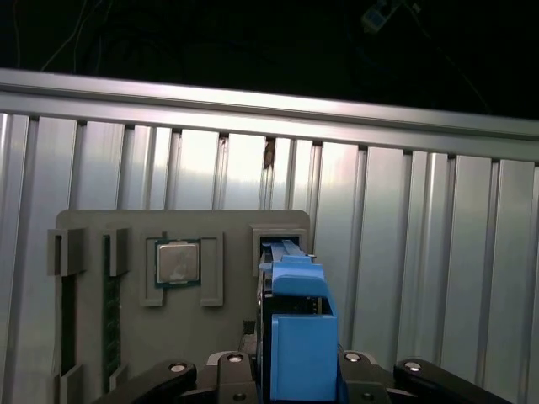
What is the distance between the small square silver processor chip at (177, 256) and the grey plastic holder plate at (189, 321), measured point to point? About 56 mm
How broad is the small square silver processor chip at (177, 256)? About 32 mm
What is the distance between the camera and the grey plastic holder plate at (189, 321)? About 270 mm
